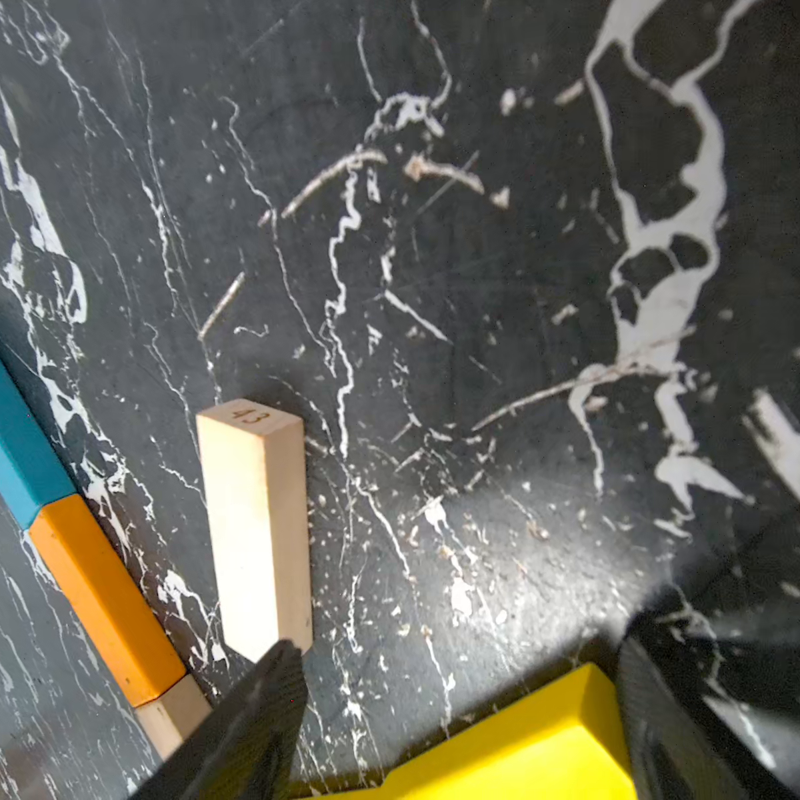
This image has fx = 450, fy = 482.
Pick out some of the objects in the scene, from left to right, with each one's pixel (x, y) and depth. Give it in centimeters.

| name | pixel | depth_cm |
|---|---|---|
| orange block | [111, 609] | 18.8 |
| natural wooden block | [167, 721] | 18.5 |
| natural wooden block | [253, 457] | 11.3 |

